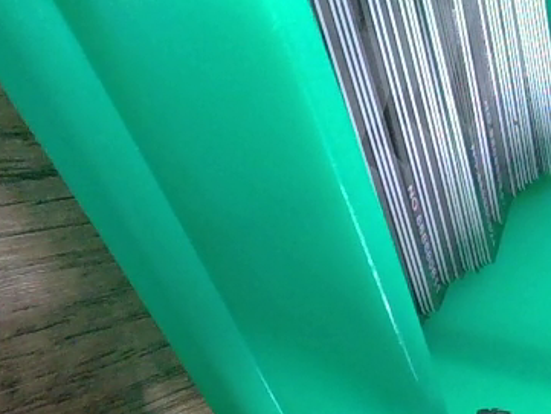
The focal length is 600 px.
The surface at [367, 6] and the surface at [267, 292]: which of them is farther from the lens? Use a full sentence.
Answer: Of the surface at [367, 6] and the surface at [267, 292], the one with the larger depth is the surface at [367, 6].
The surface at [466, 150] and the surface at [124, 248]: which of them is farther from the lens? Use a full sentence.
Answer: Of the surface at [466, 150] and the surface at [124, 248], the one with the larger depth is the surface at [466, 150].
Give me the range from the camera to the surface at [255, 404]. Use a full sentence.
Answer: The estimated depth of the surface at [255, 404] from the camera is 7.4 centimeters.
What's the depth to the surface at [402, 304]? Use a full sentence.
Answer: The surface at [402, 304] lies at roughly 7.2 centimeters from the camera.
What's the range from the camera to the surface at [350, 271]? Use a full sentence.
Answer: The camera is separated from the surface at [350, 271] by 6.7 centimeters.
